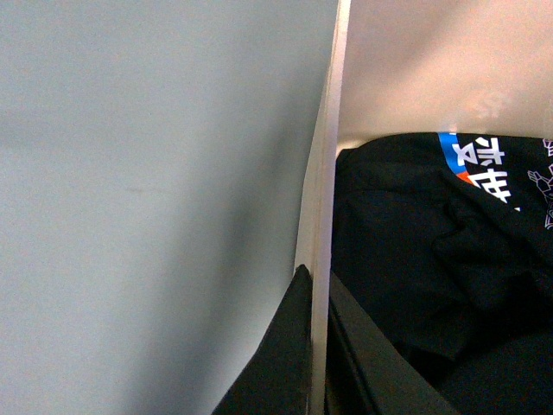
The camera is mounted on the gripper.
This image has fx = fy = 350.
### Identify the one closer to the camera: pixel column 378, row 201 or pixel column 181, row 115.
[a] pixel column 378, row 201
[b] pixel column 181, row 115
[a] pixel column 378, row 201

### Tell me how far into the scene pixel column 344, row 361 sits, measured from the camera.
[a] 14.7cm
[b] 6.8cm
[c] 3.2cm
[b] 6.8cm

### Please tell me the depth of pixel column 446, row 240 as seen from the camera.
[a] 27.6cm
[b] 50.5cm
[a] 27.6cm

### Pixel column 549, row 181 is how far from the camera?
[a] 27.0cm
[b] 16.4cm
[a] 27.0cm

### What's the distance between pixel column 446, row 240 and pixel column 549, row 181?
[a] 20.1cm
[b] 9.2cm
[b] 9.2cm

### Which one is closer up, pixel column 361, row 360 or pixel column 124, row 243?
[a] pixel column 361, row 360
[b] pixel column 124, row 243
[a] pixel column 361, row 360

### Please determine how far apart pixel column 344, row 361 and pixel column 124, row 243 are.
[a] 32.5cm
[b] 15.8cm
[a] 32.5cm

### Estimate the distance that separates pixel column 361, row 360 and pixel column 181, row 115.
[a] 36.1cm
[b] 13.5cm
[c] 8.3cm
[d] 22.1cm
[a] 36.1cm

